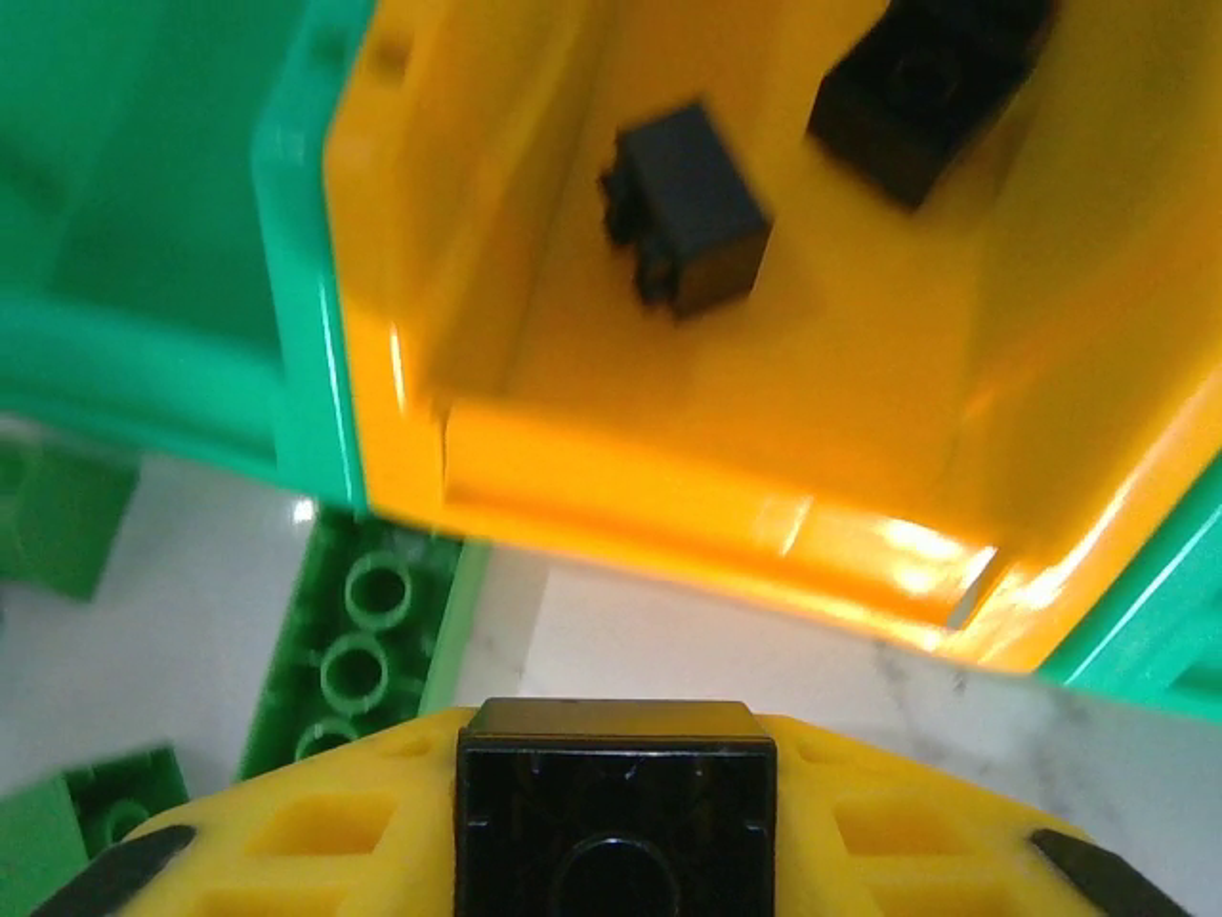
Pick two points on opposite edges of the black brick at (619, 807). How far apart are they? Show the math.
True size ≈ 3.0 cm
Opposite edges: (455, 807), (776, 807)
Size in pixels = 776 − 455 = 321 px
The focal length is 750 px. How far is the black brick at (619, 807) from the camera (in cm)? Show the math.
Depth = focal length × true size ÷ size in pixels = 750 × 3.0 ÷ 321 = 7.0 cm
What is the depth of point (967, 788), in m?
0.071
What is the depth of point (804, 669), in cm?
15.8
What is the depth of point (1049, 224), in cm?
14.7
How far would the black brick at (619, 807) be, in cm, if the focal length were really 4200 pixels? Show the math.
Depth = focal length × true size ÷ size in pixels = 4200 × 3.0 ÷ 321 = 39.3 cm
